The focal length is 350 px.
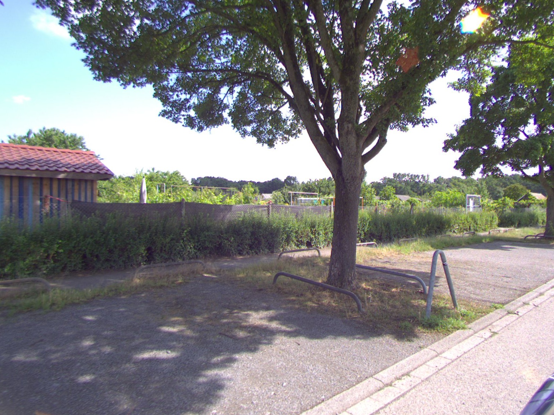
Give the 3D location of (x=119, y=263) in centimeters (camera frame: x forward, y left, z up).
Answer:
(819, 367, -127)

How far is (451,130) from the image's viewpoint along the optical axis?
18176 mm

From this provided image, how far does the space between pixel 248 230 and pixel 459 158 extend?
13628 millimetres

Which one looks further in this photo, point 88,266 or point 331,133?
point 88,266

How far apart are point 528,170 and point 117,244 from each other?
59.3 ft

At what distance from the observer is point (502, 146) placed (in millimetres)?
15886

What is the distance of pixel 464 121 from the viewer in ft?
50.1

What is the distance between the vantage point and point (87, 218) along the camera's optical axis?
7.96 metres

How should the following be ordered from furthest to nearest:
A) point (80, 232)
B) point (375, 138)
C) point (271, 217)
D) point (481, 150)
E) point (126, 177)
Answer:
point (126, 177), point (481, 150), point (271, 217), point (80, 232), point (375, 138)

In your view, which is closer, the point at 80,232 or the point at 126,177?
the point at 80,232

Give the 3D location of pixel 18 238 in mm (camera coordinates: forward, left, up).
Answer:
(6824, 5032, -579)

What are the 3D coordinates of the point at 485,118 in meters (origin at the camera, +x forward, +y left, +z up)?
(15.19, -9.12, 3.77)

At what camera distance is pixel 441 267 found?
27.6 feet

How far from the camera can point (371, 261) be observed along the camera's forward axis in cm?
903

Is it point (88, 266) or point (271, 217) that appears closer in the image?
point (88, 266)

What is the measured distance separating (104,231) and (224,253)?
3296 mm

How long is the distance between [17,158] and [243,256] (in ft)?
21.6

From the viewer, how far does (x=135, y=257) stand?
27.2ft

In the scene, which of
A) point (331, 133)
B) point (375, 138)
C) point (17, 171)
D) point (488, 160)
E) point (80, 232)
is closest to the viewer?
point (331, 133)

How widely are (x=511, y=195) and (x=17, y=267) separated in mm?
57111

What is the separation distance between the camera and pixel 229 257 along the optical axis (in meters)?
9.92

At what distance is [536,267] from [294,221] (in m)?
6.84

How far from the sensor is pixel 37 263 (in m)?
7.02
